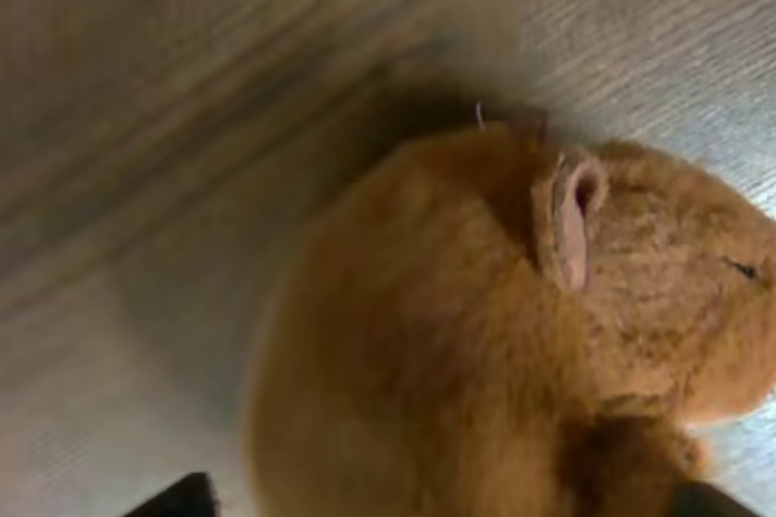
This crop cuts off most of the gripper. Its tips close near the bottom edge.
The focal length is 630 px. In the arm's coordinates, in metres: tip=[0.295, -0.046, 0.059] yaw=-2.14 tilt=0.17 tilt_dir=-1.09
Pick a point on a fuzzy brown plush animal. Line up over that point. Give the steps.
Fuzzy brown plush animal: at (477, 360)
Spot straight below the gripper: (449, 505)
Error right in the picture ≈ 0.005 m
Error up in the picture ≈ 0.020 m
Picture right, in the arm's axes = (cos(yaw), sin(yaw)) = (cos(-2.14), sin(-2.14)) = (-0.539, -0.842)
Picture up, in the arm's axes = (-sin(yaw), cos(yaw)) = (0.842, -0.539)
Move = error right × picture right + error up × picture up = 0.005 × (-0.539, -0.842) + 0.020 × (0.842, -0.539) = (0.014, -0.015) m
Target = tip + move = (0.295, -0.046) + (0.014, -0.015) = (0.309, -0.061) m
Length of the move = √(0.014² + (-0.015)²) = 0.021 m
Lined up to begin with (within 0.02 m)? 0.021 ≥ 0.02, so no
